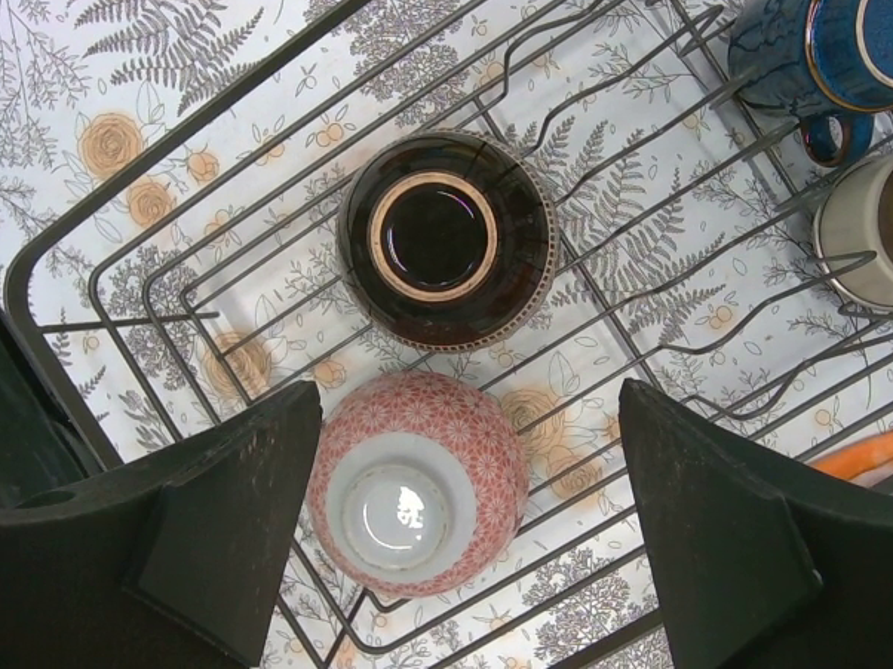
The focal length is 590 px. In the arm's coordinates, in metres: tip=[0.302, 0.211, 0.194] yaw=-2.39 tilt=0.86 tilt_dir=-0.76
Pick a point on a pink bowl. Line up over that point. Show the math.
Pink bowl: pixel (419, 487)
Spot straight below the gripper: (495, 347)
Offset right in the image ≈ -0.030 m
Offset up in the image ≈ -0.055 m
Image right, in the arm's axes = (cos(yaw), sin(yaw)) = (cos(-2.39), sin(-2.39)) = (-0.731, -0.683)
Image up, in the arm's axes = (-sin(yaw), cos(yaw)) = (0.683, -0.731)
Move = offset right × image right + offset up × image up = -0.030 × (-0.731, -0.683) + (-0.055) × (0.683, -0.731) = (-0.016, 0.061) m
Target = tip + move = (0.302, 0.211) + (-0.016, 0.061) = (0.286, 0.272) m
Length of the move = √((-0.016)² + 0.061²) = 0.063 m
Lined up before moving (within 0.02 m)? 0.063 ≥ 0.02, so no
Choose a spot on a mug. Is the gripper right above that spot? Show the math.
Mug: pixel (886, 209)
Spot straight below the gripper: (495, 347)
Offset right in the image ≈ 0.162 m
Offset up in the image ≈ 0.062 m
Image right, in the arm's axes = (cos(yaw), sin(yaw)) = (cos(-2.39), sin(-2.39)) = (-0.731, -0.683)
Image up, in the arm's axes = (-sin(yaw), cos(yaw)) = (0.683, -0.731)
Move = offset right × image right + offset up × image up = 0.162 × (-0.731, -0.683) + 0.062 × (0.683, -0.731) = (-0.076, -0.156) m
Target = tip + move = (0.302, 0.211) + (-0.076, -0.156) = (0.226, 0.055) m
Length of the move = √((-0.076)² + (-0.156)²) = 0.174 m
Lined up (within 0.02 m)? 0.174 ≥ 0.02, so no
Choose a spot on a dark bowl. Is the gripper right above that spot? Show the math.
Dark bowl: pixel (448, 235)
Spot straight below the gripper: (495, 347)
Offset right in the image ≈ -0.017 m
Offset up in the image ≈ 0.053 m
Image right, in the arm's axes = (cos(yaw), sin(yaw)) = (cos(-2.39), sin(-2.39)) = (-0.731, -0.683)
Image up, in the arm's axes = (-sin(yaw), cos(yaw)) = (0.683, -0.731)
Move = offset right × image right + offset up × image up = -0.017 × (-0.731, -0.683) + 0.053 × (0.683, -0.731) = (0.049, -0.027) m
Target = tip + move = (0.302, 0.211) + (0.049, -0.027) = (0.351, 0.184) m
Length of the move = √(0.049² + (-0.027)²) = 0.056 m
Lined up (within 0.02 m)? 0.056 ≥ 0.02, so no
